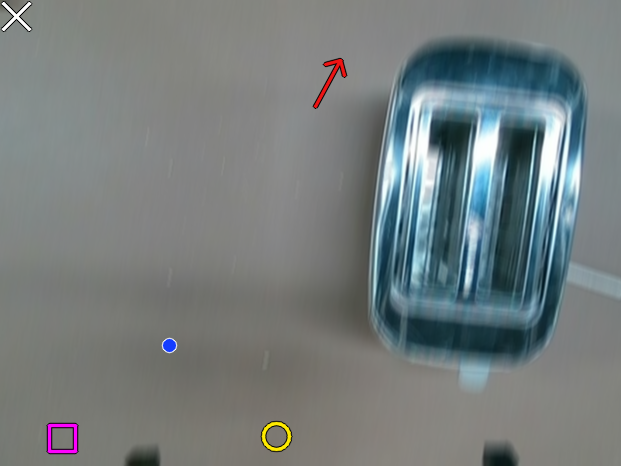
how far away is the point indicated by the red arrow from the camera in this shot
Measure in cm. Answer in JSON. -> {"estimate_cm": 59.3}
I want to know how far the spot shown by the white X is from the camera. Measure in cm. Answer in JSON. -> {"estimate_cm": 62.8}
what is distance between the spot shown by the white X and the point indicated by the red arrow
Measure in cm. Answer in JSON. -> {"estimate_cm": 35.5}
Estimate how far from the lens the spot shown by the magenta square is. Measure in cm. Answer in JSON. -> {"estimate_cm": 64.9}
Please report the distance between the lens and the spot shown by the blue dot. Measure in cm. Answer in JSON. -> {"estimate_cm": 62.9}
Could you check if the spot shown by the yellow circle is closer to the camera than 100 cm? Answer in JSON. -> {"estimate": true}
